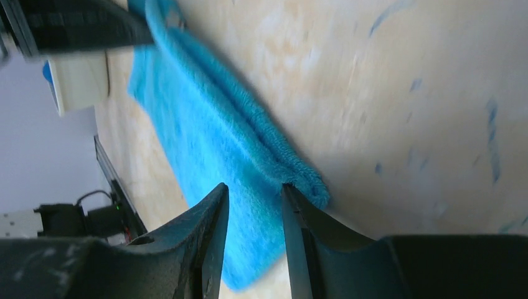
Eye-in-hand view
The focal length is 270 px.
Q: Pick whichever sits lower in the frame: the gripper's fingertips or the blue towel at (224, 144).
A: The gripper's fingertips are lower in the frame.
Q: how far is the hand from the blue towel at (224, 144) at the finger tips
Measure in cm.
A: The blue towel at (224, 144) is 4.7 centimetres away.
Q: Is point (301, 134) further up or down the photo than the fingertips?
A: Point (301, 134) is further up in the photo.
